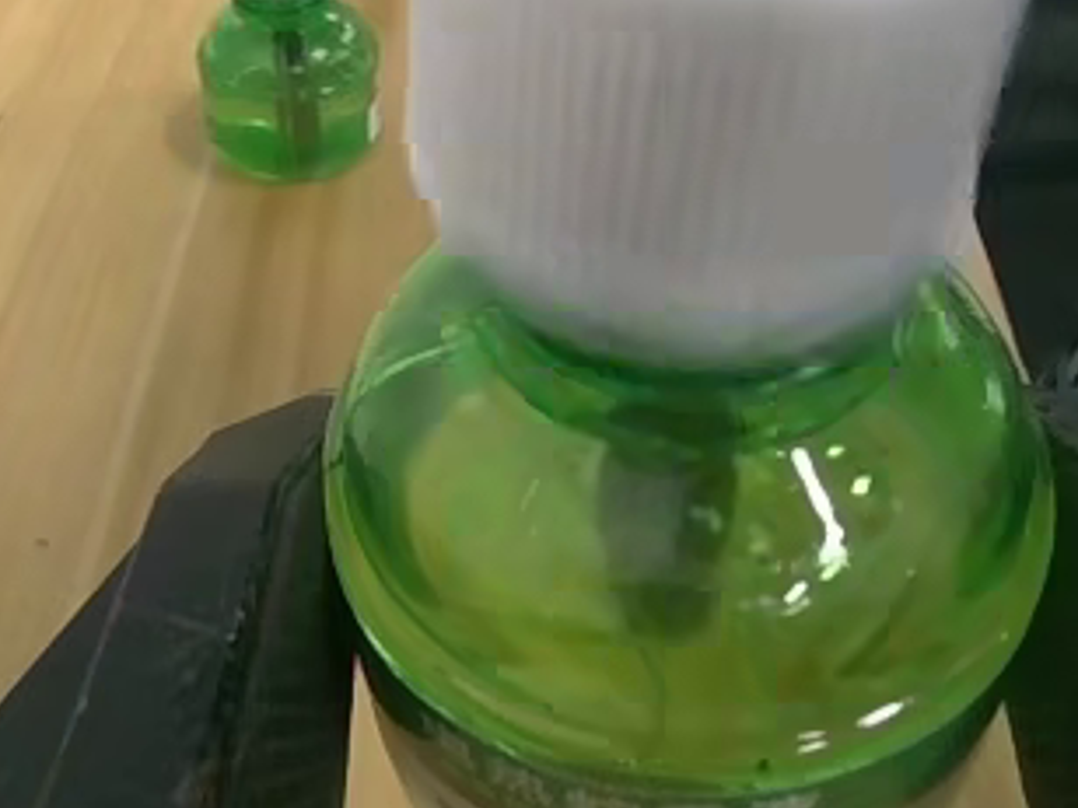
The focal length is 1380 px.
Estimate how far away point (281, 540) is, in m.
0.072
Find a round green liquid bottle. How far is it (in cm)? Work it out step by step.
Pixel: (698, 624)
Edge pixels: (346, 591), (1032, 614)
Span in the image = sqrt((1032 - 346)^2 + (614 - 591)^2) = 686 px
True span: about 3.7 cm
Distance from the camera = focal length * true span / span in the image = 1380 * 3.7 / 686 = 7.4 cm
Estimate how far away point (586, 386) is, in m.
0.066
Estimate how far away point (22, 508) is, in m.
0.246
